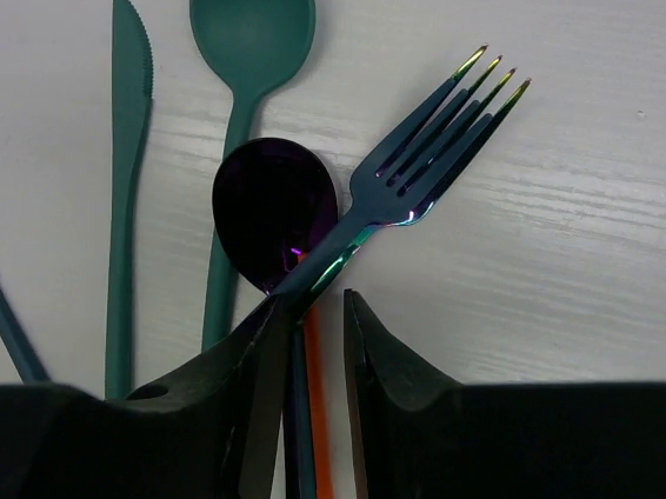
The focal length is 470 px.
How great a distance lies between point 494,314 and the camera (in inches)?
6.20

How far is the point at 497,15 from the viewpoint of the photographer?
0.146 m

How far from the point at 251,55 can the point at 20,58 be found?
8.9cm

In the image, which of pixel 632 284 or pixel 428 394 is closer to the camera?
pixel 428 394

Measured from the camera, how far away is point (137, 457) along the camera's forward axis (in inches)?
1.85

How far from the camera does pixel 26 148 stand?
0.168 meters

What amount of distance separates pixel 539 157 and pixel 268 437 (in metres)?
0.117

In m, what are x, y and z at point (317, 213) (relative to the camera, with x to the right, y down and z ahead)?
(-0.005, -0.011, 0.148)

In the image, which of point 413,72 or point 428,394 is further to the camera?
point 413,72

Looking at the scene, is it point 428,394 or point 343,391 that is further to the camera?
point 343,391

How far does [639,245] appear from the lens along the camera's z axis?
0.149m

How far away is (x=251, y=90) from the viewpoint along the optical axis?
15.4cm

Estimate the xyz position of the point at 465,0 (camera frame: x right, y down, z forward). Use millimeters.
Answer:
(42, -80, 147)

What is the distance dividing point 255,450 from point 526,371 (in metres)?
0.104

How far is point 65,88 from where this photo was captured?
0.165 metres

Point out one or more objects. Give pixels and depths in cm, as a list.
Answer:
- purple spoon [273, 227]: 15.0 cm
- orange handle [315, 410]: 16.1 cm
- teal knife [130, 133]: 16.2 cm
- blue fork [424, 157]: 14.5 cm
- teal spoon [251, 4]: 14.6 cm

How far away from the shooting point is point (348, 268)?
161 mm
